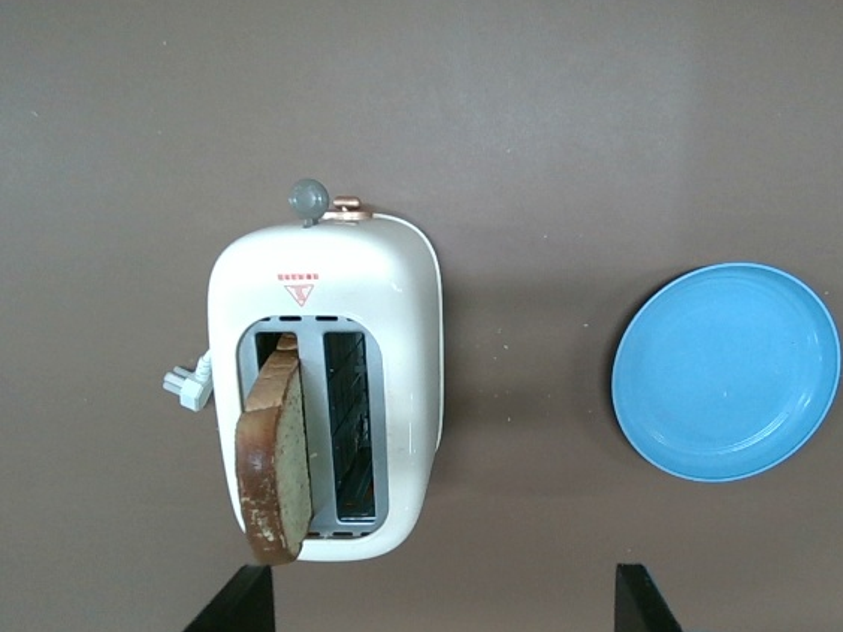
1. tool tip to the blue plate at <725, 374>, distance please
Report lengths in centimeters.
42
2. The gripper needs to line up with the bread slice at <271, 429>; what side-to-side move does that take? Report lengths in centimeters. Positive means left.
10
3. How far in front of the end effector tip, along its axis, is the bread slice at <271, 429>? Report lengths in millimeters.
136
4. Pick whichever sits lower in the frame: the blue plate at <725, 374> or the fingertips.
the fingertips
